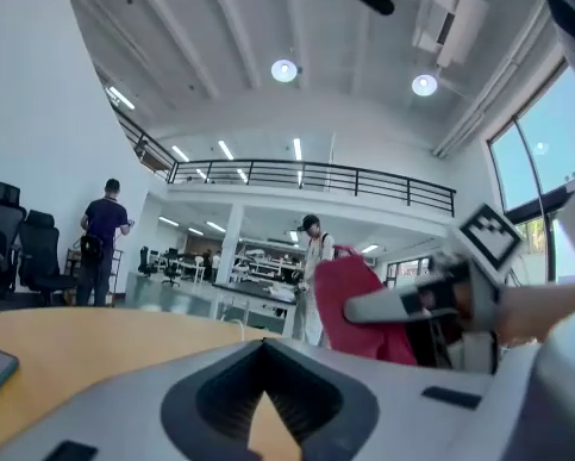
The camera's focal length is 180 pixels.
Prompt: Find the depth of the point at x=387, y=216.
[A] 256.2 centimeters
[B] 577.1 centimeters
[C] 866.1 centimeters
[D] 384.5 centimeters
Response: D

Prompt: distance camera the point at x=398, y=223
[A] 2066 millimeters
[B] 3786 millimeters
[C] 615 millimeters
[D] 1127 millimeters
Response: B

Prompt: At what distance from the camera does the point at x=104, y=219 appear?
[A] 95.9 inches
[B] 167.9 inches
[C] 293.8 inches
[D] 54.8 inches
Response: D

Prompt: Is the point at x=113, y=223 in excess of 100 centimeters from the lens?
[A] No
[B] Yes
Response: B

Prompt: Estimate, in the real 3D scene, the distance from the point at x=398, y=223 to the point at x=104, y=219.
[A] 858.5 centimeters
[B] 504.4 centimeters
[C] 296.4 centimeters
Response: B

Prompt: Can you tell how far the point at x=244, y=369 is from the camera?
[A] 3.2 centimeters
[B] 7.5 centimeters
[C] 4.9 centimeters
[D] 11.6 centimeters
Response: B

